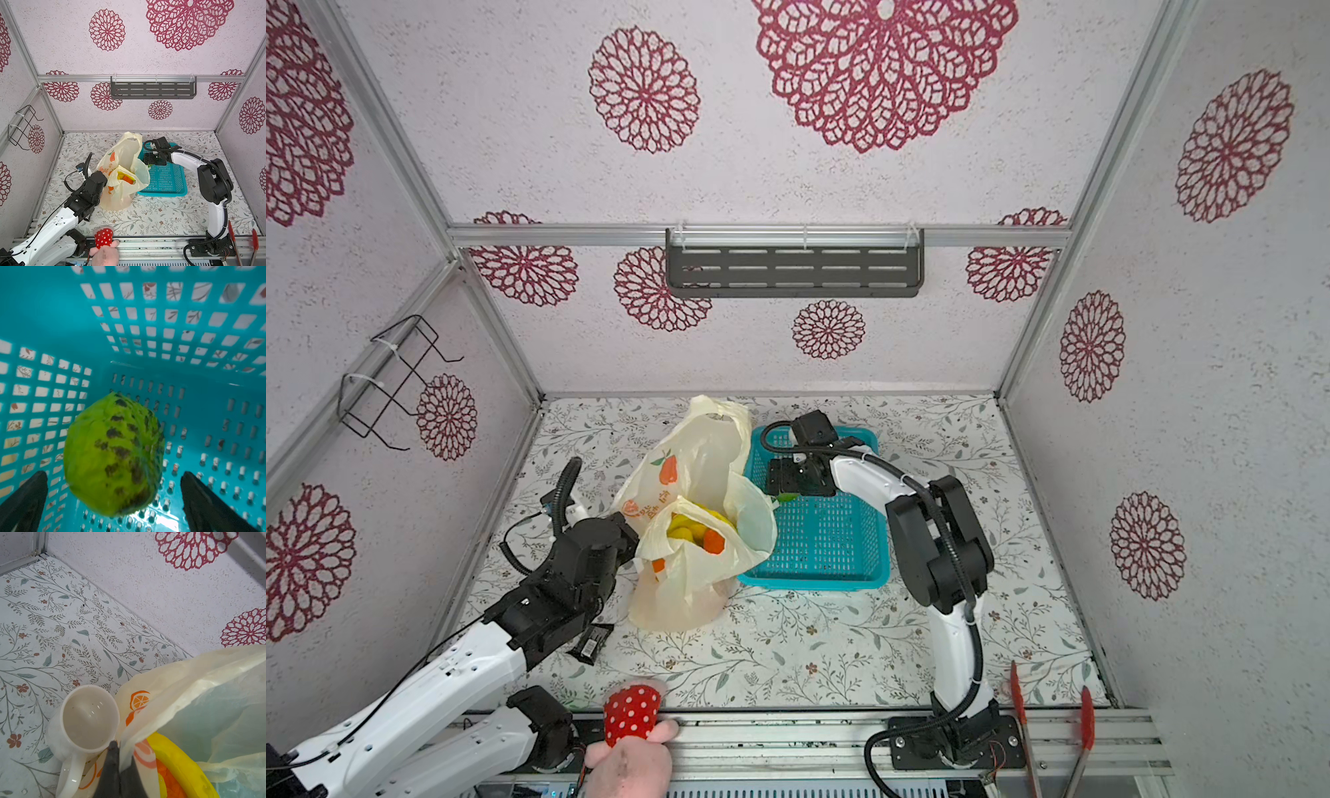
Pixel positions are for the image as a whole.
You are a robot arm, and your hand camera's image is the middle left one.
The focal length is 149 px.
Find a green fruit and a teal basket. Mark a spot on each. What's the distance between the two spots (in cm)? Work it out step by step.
Green fruit: at (114, 454), depth ≈ 7.5 cm
Teal basket: at (41, 312), depth ≈ 8.5 cm
Offset across the image ≈ 8.4 cm
Depth offset = 8.5 − 7.5 = 1.0 cm
Total distance = √(offset across the image² + depth offset²) = √(8.4² + 1.0²) = 8.5 cm
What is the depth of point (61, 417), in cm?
12.3
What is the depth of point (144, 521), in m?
0.137
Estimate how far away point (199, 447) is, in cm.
12.3
